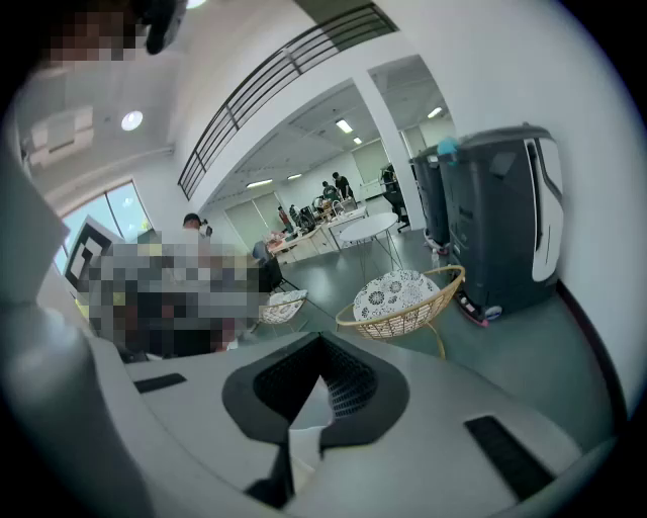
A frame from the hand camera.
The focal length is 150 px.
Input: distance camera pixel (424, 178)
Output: 112.3 cm.
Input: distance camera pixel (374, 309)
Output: 70.2 cm.
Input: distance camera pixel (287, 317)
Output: 106.3 cm.
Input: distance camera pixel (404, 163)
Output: 157.6 cm.
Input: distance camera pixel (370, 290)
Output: 78.2 cm.
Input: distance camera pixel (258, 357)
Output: 6.5 cm.
